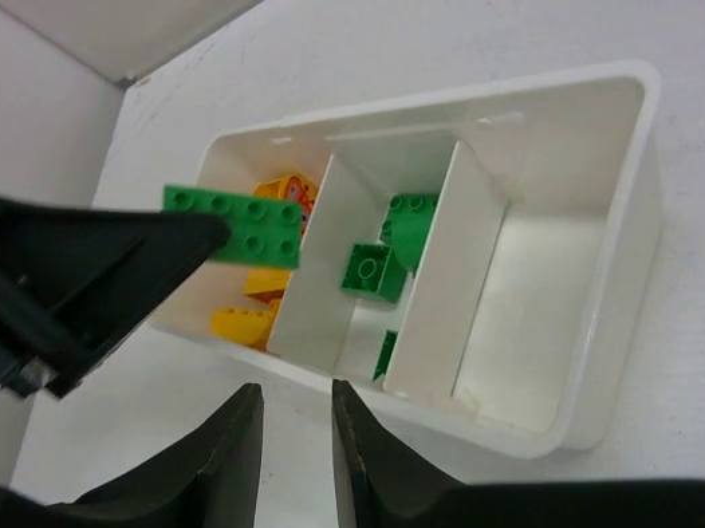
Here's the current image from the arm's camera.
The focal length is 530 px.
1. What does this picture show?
A black gripper holds a toy building brick near a divided white tray that has more bricks sorted by colour in two of its sections, on a pale surface.
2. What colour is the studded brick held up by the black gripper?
The held brick is green.
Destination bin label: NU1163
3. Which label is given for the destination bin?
The destination bin label is NU1163.
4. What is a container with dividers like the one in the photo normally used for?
Sorting and storing small items
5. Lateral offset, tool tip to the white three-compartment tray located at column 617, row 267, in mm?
109 millimetres right
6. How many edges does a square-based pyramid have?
Eight edges
